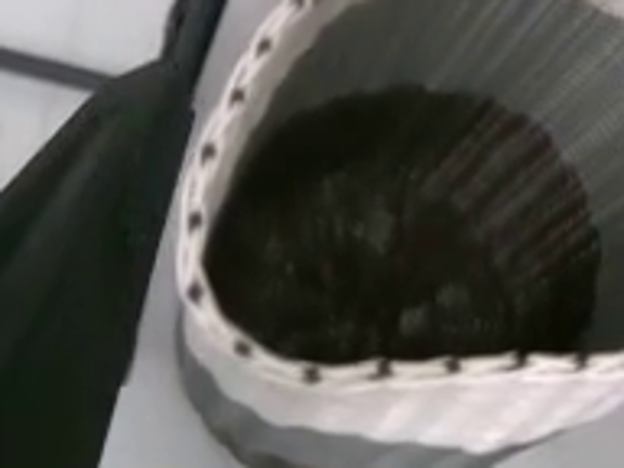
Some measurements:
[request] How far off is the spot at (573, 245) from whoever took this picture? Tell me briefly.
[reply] 37.7 in, roughly.
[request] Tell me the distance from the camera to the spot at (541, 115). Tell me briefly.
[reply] 37.5 in, roughly.
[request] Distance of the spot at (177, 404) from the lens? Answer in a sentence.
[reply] It's roughly 36.6 in from the lens.
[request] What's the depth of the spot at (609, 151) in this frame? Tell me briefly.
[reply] Roughly 36.5 in from the viewpoint.
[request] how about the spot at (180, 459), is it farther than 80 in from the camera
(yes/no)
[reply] No
